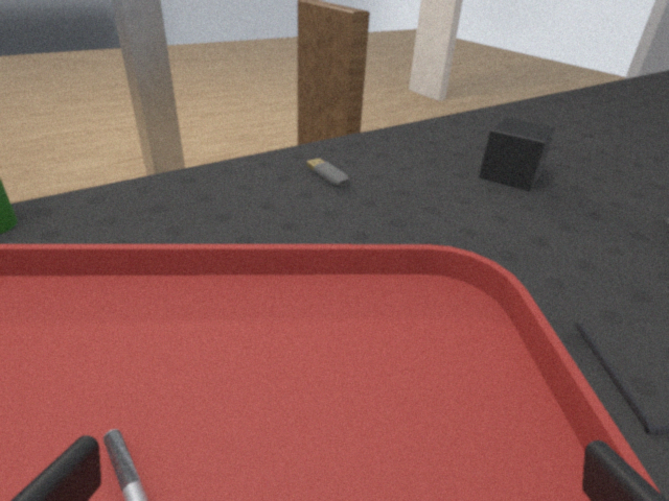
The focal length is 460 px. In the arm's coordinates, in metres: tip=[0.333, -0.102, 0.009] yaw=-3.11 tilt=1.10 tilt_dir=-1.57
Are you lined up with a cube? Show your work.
Cube: at (515, 152)
Going straight down, the gripper lands: below the picture
Error right in the picture ≈ 0.133 m
Error up in the picture ≈ 0.275 m
Picture right, in the arm's axes = (cos(yaw), sin(yaw)) = (cos(-3.11), sin(-3.11)) = (-1.000, -0.032)
Picture up, in the arm's axes = (-sin(yaw), cos(yaw)) = (0.032, -1.000)
Move = error right × picture right + error up × picture up = 0.133 × (-1.000, -0.032) + 0.275 × (0.032, -1.000) = (-0.124, -0.279) m
Goal = tip + move = (0.333, -0.102) + (-0.124, -0.279) = (0.209, -0.381) m
Distance to move = √((-0.124)² + (-0.279)²) = 0.305 m
Lined up (within 0.02 m)? 0.305 ≥ 0.02, so no
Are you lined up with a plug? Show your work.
Plug: at (328, 173)
Going straight down, the gripper lands: below the picture
Error right in the picture ≈ -0.006 m
Error up in the picture ≈ 0.264 m
Picture right, in the arm's axes = (cos(yaw), sin(yaw)) = (cos(-3.11), sin(-3.11)) = (-1.000, -0.032)
Picture up, in the arm's axes = (-sin(yaw), cos(yaw)) = (0.032, -1.000)
Move = error right × picture right + error up × picture up = -0.006 × (-1.000, -0.032) + 0.264 × (0.032, -1.000) = (0.014, -0.264) m
Goal = tip + move = (0.333, -0.102) + (0.014, -0.264) = (0.347, -0.366) m
Distance to move = √(0.014² + (-0.264)²) = 0.264 m
Lined up (within 0.02 m)? 0.264 ≥ 0.02, so no
